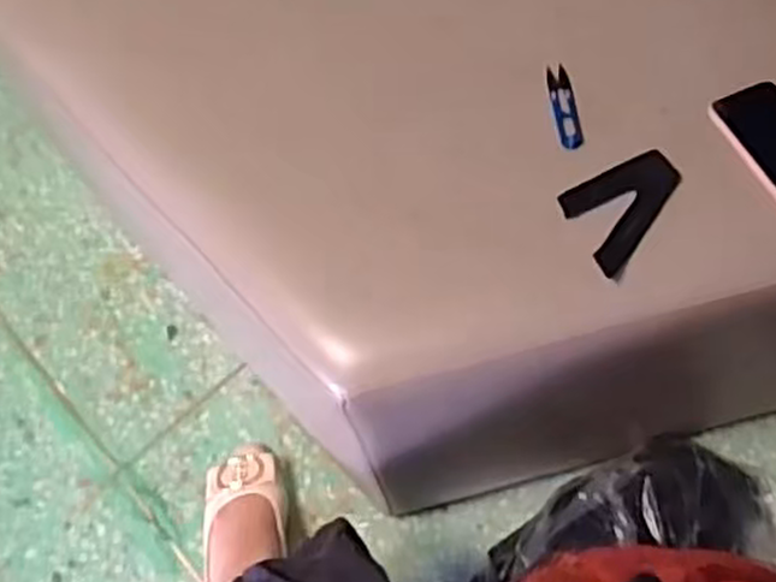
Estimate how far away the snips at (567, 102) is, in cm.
83.4
